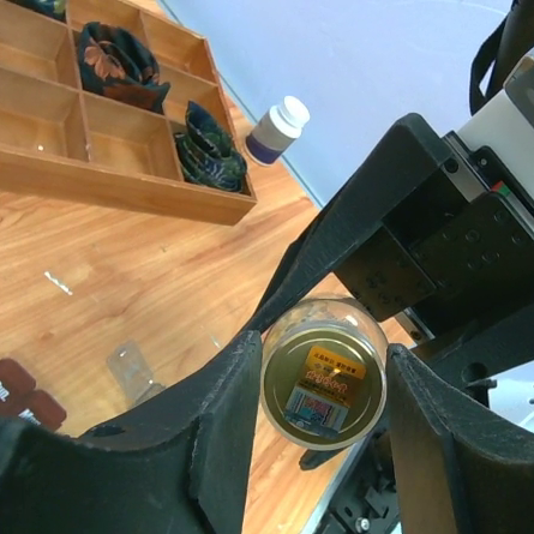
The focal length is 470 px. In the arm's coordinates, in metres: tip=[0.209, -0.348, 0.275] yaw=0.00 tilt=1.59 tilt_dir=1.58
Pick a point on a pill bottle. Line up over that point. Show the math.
Pill bottle: at (323, 377)
Spot straight below the gripper: (324, 350)
Offset right in the picture ~ 0.000 m
Offset up in the picture ~ -0.009 m
Picture right, in the arm's axes = (cos(yaw), sin(yaw)) = (cos(0.00), sin(0.00)) = (1.000, 0.000)
Picture up, in the arm's axes = (-sin(yaw), cos(yaw)) = (0.000, 1.000)
Move = offset right * picture right + offset up * picture up = 0.000 * (1.000, 0.000) + (-0.009) * (0.000, 1.000) = (0.000, -0.009) m
Target = tip + move = (0.209, -0.348) + (0.000, -0.009) = (0.209, -0.357) m
Distance to move = sqrt(0.000**2 + (-0.009)**2) = 0.009 m
Lined up already (within 0.02 m)? 0.009 < 0.02, so yes
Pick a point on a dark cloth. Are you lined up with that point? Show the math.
Dark cloth: at (118, 66)
Spot straight below the gripper: (324, 350)
Offset right in the picture ~ -0.118 m
Offset up in the picture ~ 0.385 m
Picture right, in the arm's axes = (cos(yaw), sin(yaw)) = (cos(0.00), sin(0.00)) = (1.000, 0.000)
Picture up, in the arm's axes = (-sin(yaw), cos(yaw)) = (0.000, 1.000)
Move = offset right * picture right + offset up * picture up = -0.118 * (1.000, 0.000) + 0.385 * (0.000, 1.000) = (-0.118, 0.385) m
Target = tip + move = (0.209, -0.348) + (-0.118, 0.385) = (0.091, 0.037) m
Distance to move = sqrt((-0.118)**2 + 0.385**2) = 0.403 m
Lined up (within 0.02 m)? 0.403 >= 0.02, so no
